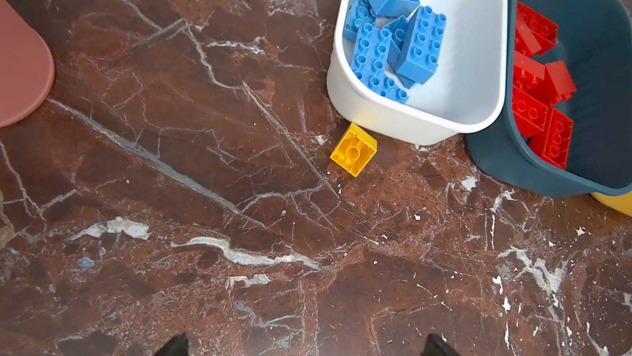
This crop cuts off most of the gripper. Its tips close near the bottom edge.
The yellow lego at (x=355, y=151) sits 25 centimeters from the camera.
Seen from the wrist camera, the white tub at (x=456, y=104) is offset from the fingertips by 17 centimeters right.
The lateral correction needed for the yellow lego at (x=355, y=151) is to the right.
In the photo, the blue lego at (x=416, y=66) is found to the right of the gripper.
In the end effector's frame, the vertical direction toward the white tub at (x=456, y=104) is up.
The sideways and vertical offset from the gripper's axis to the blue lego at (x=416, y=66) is 11 centimeters right and 8 centimeters up.
